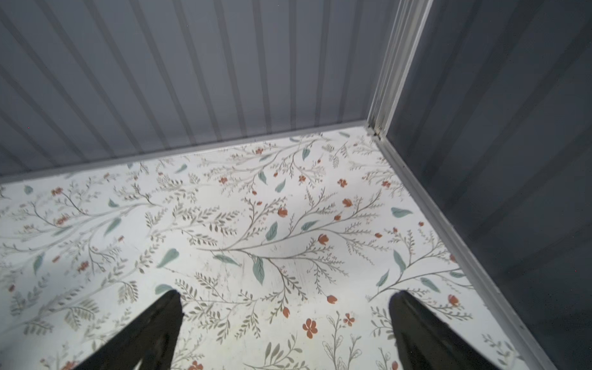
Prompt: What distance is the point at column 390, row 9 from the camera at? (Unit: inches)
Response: Roughly 14.5 inches

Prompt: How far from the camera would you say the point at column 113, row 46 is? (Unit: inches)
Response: Roughly 12.6 inches

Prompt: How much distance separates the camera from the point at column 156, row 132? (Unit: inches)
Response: Roughly 17.0 inches

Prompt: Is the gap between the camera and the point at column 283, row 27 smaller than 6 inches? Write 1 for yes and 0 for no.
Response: 0

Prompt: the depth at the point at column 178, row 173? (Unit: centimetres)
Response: Roughly 40.5 centimetres

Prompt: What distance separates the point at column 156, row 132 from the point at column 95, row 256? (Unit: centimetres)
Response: Roughly 23.6 centimetres

